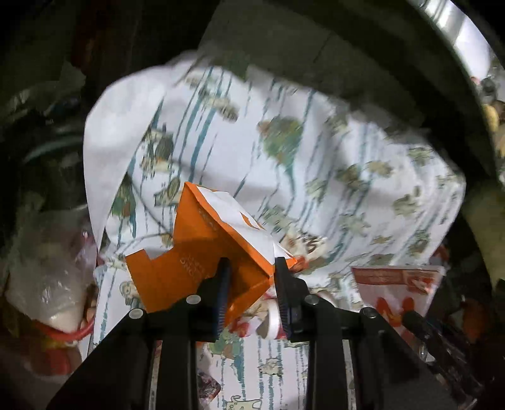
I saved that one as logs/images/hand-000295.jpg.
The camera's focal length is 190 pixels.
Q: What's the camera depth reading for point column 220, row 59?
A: ~22.1 cm
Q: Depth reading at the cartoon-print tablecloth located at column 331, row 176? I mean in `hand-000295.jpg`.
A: ~26.6 cm
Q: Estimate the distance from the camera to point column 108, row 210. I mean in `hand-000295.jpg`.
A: ~19.0 cm
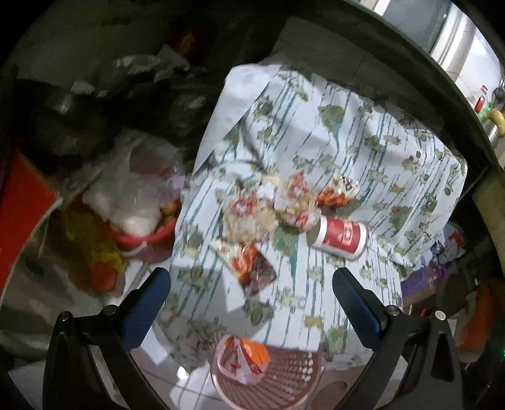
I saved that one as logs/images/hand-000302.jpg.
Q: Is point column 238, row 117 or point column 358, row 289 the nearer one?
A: point column 358, row 289
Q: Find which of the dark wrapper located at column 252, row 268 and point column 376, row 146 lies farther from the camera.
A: point column 376, row 146
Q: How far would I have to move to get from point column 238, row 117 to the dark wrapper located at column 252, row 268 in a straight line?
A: ~26.8 cm
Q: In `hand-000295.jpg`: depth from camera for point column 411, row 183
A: ~20.8 cm
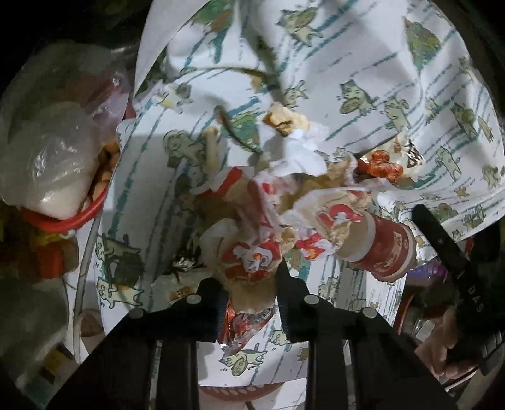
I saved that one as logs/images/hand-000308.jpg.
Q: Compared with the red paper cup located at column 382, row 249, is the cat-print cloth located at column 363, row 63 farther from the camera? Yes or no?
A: no
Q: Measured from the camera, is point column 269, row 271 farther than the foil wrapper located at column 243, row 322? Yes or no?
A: no
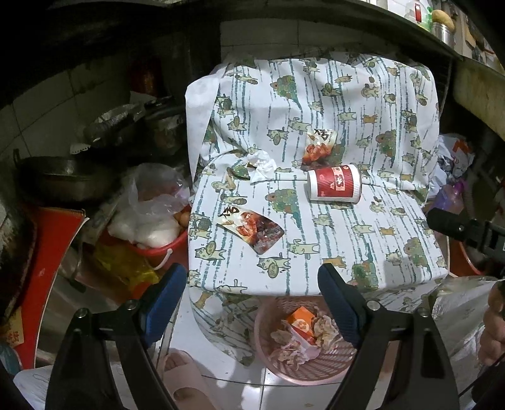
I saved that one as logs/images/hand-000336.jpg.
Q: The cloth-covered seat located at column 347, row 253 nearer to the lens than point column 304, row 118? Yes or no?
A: yes
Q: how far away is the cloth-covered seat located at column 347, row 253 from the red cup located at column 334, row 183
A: ~13.1 cm
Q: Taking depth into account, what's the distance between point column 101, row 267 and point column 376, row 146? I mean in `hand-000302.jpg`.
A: ~69.0 cm
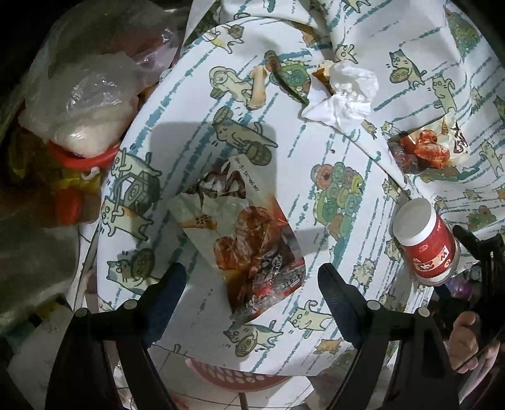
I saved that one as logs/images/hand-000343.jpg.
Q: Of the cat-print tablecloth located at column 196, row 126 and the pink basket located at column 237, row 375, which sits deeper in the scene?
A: the pink basket
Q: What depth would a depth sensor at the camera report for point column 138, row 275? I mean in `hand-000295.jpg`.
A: ~12.8 cm
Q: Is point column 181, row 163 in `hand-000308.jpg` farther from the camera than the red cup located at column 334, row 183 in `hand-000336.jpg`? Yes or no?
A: no
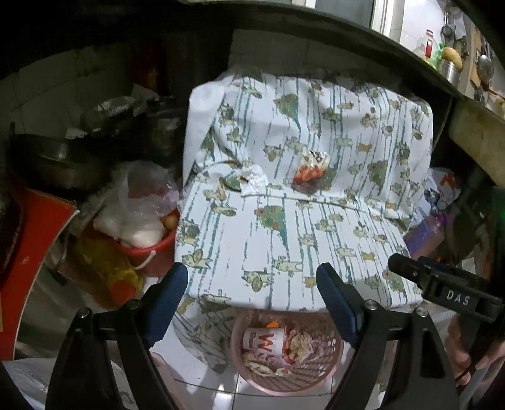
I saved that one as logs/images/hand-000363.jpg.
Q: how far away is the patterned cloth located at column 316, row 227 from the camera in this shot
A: ~40.7 cm
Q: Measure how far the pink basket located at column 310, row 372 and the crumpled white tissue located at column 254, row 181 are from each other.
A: ~47.9 cm
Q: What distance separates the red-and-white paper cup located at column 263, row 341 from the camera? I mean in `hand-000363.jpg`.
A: ~37.8 cm
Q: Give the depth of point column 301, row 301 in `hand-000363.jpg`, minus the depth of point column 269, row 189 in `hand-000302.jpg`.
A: -8.1 cm
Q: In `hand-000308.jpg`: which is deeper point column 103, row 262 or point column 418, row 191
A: point column 418, row 191
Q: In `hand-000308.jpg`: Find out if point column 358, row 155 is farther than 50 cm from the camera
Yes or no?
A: no
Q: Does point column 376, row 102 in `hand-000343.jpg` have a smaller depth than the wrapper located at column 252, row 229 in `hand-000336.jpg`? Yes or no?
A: yes
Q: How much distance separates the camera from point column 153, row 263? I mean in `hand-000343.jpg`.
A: ~12.2 cm
